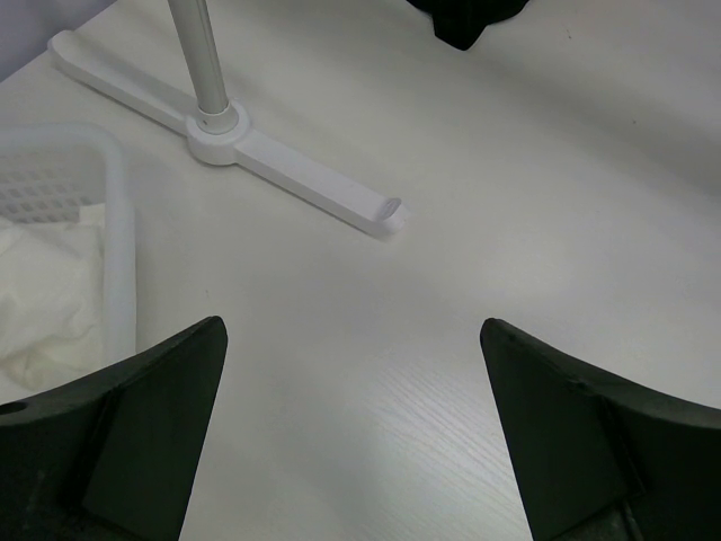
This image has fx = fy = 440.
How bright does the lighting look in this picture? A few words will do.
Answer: Fairly dim and soft
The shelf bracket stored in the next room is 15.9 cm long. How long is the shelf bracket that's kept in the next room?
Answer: The shelf bracket is 15.9 cm long.
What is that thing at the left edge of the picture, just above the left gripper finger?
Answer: It's a white plastic basket with holes in its side and some white cloth-like material inside.
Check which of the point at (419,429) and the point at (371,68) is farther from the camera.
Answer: The point at (371,68).
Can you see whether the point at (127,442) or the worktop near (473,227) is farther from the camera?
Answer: The worktop near (473,227).
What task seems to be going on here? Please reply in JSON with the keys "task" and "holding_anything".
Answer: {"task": "unclear; the open gripper is over a mostly bare white surface", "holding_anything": false}
